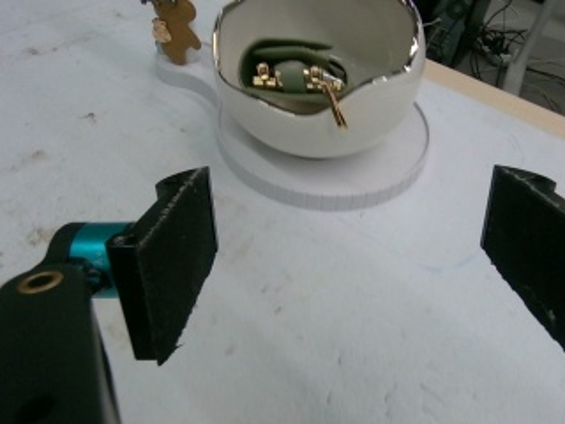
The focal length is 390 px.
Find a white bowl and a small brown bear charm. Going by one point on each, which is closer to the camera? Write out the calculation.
White bowl: pixel (369, 29), depth ≈ 24.7 cm
Small brown bear charm: pixel (180, 32), depth ≈ 31.1 cm
Comparison: 24.7 < 31.1
Answer: white bowl
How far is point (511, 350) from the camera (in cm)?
20.7
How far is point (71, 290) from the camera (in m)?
0.06
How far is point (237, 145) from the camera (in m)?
0.27
